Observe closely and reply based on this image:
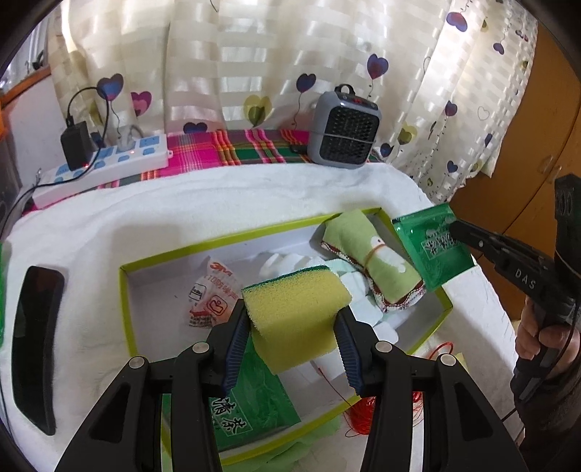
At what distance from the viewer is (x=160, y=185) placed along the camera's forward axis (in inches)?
9.53

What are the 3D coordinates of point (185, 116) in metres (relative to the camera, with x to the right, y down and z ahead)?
(-0.185, -0.229, 0.316)

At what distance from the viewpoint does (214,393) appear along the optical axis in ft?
0.204

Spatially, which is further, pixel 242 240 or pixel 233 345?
pixel 242 240

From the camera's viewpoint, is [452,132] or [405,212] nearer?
[405,212]

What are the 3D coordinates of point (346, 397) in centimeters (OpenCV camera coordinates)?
(3.8, 10.2, 12.2)

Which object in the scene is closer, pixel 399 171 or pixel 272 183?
pixel 272 183

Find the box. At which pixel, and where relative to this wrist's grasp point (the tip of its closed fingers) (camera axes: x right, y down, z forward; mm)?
[125,291], offset (-119, -2, -3)

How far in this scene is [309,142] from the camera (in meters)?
0.342

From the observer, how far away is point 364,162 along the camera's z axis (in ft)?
1.207

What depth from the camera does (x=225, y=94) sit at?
1.039 ft

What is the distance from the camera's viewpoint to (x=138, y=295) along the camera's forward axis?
151mm

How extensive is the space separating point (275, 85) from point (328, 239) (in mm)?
316

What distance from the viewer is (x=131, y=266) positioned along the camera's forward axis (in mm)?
137

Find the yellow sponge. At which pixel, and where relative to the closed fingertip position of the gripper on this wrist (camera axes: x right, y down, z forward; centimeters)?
[295, 312], offset (0.3, -0.5, -3.4)

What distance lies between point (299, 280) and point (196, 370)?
64 mm

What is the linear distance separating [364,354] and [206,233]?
185mm

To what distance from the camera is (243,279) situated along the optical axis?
0.617 feet

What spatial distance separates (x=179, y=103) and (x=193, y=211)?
0.745 feet
